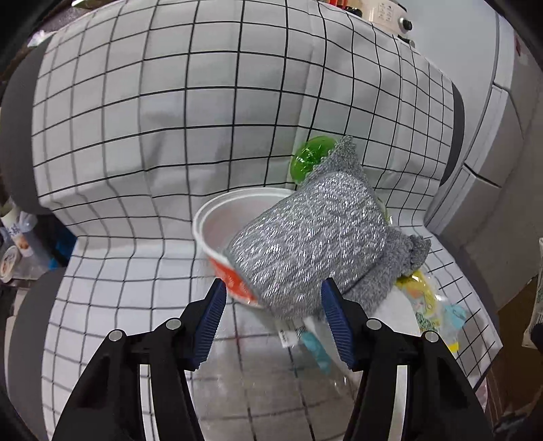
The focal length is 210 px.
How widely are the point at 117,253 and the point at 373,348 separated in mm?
311

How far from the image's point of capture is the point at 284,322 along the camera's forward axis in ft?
0.627

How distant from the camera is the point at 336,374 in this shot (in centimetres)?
15.2

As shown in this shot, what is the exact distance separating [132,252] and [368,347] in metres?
0.293

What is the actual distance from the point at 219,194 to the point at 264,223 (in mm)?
109

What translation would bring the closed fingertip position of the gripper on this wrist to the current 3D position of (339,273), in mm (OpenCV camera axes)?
(45, -6, 4)

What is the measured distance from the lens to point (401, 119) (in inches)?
9.31

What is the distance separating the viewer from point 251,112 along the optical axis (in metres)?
0.180

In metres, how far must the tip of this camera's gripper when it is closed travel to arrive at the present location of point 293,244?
0.029

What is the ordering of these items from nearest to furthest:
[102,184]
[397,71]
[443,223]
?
[102,184], [397,71], [443,223]

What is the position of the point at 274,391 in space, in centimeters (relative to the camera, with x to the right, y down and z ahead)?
(0.1, 13.6, 13.9)

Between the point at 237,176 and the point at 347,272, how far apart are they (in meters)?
0.155

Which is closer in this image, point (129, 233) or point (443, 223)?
point (129, 233)

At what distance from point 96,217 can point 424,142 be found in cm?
51.5

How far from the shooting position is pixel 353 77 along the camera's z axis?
0.187 metres

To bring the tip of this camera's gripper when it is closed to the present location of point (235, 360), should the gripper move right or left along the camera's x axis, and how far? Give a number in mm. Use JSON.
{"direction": "left", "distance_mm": 33}

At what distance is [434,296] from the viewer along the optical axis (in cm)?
15.5

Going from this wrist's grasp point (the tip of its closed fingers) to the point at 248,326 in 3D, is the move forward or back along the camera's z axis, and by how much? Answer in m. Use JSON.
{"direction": "forward", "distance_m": 0.054}

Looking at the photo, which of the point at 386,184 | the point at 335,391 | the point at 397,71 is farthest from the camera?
the point at 386,184

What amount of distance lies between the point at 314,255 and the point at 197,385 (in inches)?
5.94

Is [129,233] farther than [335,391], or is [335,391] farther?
[129,233]

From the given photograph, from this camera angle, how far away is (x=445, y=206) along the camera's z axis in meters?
0.432

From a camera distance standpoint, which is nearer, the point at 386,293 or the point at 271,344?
the point at 386,293

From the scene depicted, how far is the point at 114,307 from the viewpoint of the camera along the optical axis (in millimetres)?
178

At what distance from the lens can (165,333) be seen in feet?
0.221

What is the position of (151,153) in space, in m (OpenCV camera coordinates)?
(-0.119, -0.076, 0.169)

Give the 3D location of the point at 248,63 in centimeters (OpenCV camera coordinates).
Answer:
(-2.3, -15.7, 14.9)
